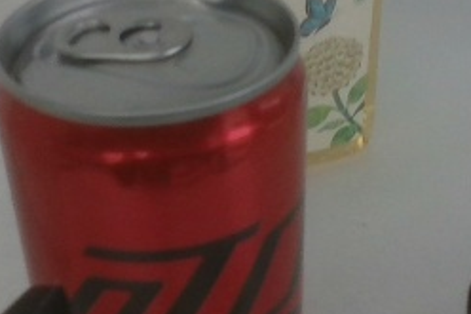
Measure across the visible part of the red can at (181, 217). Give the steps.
Physical size ~ 5.4 cm
Endpoints: (18, 217), (301, 217)
Size in pixels = 301 - 18 = 283 px
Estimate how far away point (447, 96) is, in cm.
41.5
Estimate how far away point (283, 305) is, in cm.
17.8
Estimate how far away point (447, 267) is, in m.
0.313
